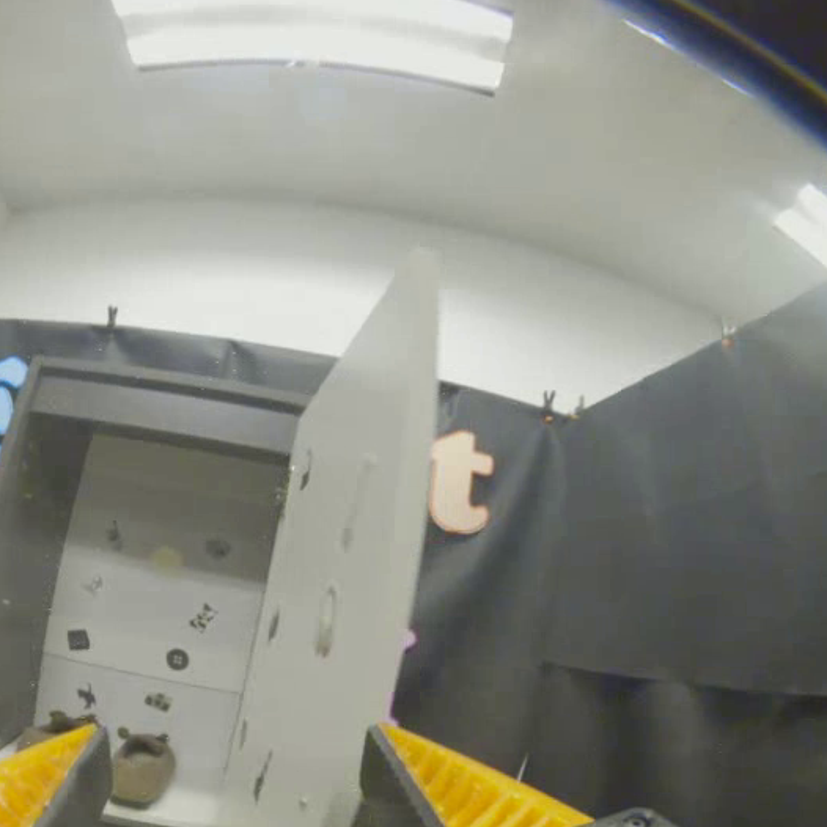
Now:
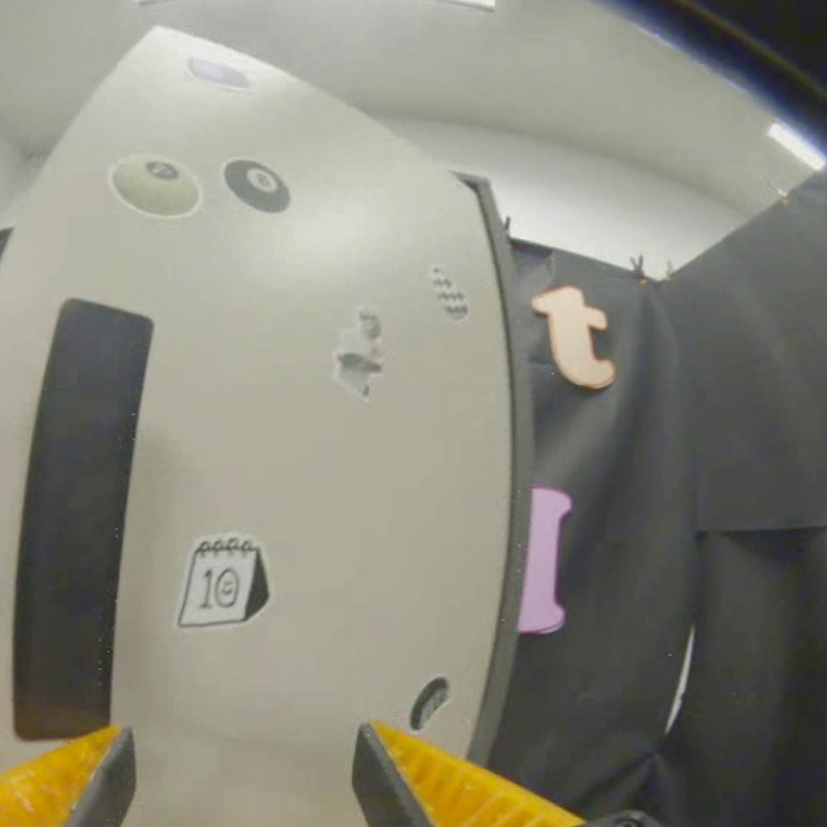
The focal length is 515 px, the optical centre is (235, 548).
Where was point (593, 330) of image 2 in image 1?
[476, 476]
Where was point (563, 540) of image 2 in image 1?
[405, 668]
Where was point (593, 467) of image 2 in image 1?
[446, 606]
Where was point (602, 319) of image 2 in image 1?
[489, 464]
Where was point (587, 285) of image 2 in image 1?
[485, 425]
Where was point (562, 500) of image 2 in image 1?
[408, 635]
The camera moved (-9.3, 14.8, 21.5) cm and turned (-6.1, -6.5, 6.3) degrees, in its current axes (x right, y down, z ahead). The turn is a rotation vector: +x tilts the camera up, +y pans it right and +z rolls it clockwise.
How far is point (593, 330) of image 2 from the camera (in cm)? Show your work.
Match in image 1: (476, 476)
Lens distortion: too large to triangulate
Depth ≈ 81.0 cm
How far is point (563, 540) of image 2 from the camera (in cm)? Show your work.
Match in image 1: (405, 668)
Lens distortion: too large to triangulate
Depth ≈ 84.7 cm
